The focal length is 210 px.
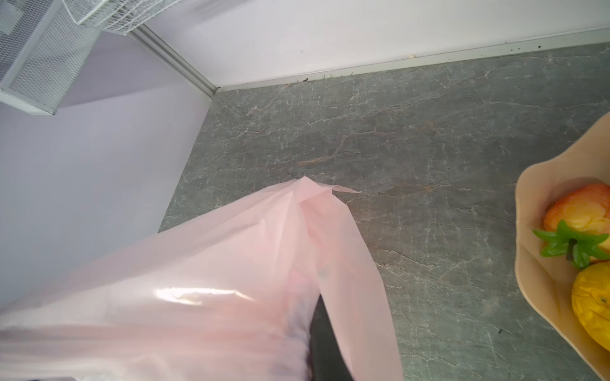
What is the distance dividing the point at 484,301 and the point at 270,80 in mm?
598

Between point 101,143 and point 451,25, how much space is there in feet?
2.52

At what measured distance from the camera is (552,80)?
11.13 inches

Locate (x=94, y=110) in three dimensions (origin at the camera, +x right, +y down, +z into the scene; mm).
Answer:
(-510, -163, 509)

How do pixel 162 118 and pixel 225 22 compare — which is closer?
pixel 225 22

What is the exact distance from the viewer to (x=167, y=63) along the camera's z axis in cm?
62.3

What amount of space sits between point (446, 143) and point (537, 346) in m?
0.24

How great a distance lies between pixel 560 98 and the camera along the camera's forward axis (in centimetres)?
27.2

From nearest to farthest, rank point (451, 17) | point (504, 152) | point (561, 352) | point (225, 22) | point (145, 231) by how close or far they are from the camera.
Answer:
1. point (561, 352)
2. point (504, 152)
3. point (451, 17)
4. point (225, 22)
5. point (145, 231)

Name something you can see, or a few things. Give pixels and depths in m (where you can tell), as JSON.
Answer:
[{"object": "fruits", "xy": [580, 211]}, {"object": "bowl", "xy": [534, 280], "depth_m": 0.197}]

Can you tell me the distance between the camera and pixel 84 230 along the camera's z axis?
50.8cm

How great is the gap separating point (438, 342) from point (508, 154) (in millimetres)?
240

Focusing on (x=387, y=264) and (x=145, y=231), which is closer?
(x=387, y=264)

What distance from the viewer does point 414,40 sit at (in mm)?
379

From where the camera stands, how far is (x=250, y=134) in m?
0.54

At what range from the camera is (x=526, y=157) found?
27.1cm

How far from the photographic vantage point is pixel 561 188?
0.721ft

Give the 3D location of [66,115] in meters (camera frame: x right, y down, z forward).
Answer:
(-0.537, -0.141, 0.473)
